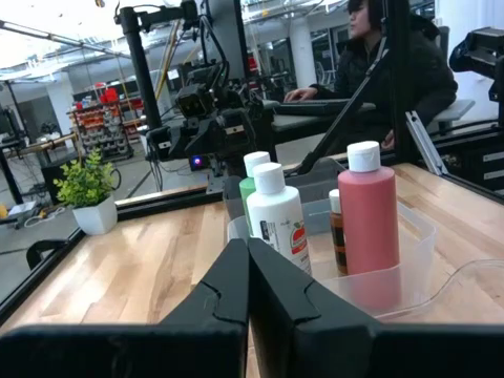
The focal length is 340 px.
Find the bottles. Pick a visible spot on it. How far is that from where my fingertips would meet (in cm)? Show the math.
Where the fingertips would meet: pixel (246, 251), depth ≈ 11.0 cm
Bottles: pixel (370, 227), depth ≈ 31.4 cm
Ahead = object depth - fingertip depth = 31.4 - 11.0 = 20.4 cm
Right of the fingertips ≈ 13.4 cm
Down from the fingertips ≈ 1.3 cm
Total distance = √(ahead² + right² + down²) = √(20.4² + 13.4² + 1.3²) = 24.4 cm
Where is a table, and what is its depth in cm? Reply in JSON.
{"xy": [464, 226], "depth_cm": 45.7}
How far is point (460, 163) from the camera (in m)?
0.739
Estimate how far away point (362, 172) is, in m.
0.310
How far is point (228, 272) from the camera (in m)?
0.079
